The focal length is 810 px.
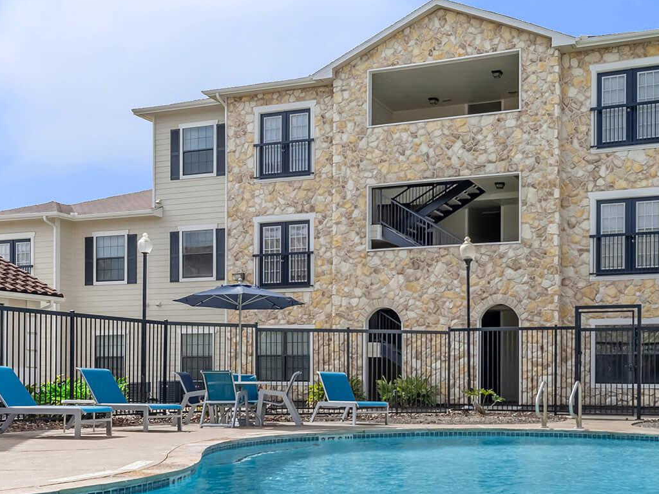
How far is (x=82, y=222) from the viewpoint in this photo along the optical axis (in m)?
25.1

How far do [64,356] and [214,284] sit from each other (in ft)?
18.8

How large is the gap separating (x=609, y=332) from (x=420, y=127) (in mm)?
6823

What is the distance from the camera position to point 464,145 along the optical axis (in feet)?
65.3

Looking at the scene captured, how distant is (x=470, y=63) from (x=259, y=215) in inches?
267

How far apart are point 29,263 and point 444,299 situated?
13.4 meters

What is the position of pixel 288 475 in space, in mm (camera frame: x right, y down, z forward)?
(-427, 2387, 8373)

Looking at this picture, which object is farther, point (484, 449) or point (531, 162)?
point (531, 162)

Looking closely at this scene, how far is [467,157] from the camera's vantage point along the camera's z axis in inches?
781

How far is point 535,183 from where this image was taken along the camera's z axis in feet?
61.6

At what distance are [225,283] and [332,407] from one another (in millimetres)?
9593

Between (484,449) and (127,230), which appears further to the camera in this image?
(127,230)

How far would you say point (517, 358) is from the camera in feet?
62.8

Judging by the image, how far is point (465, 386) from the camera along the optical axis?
18.4 metres

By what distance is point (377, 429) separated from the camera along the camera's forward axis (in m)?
12.1

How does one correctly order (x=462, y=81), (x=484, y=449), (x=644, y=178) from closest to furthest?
(x=484, y=449), (x=644, y=178), (x=462, y=81)

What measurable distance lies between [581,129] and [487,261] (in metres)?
3.81

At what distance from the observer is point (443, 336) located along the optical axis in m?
18.8

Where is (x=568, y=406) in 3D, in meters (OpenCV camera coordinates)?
(5.28, 3.50, 17.11)

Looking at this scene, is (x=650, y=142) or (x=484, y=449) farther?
(x=650, y=142)

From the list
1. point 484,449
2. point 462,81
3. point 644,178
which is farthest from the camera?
point 462,81

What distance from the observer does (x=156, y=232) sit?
23989 millimetres

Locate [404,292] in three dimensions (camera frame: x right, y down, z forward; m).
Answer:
(1.85, 1.12, 19.70)
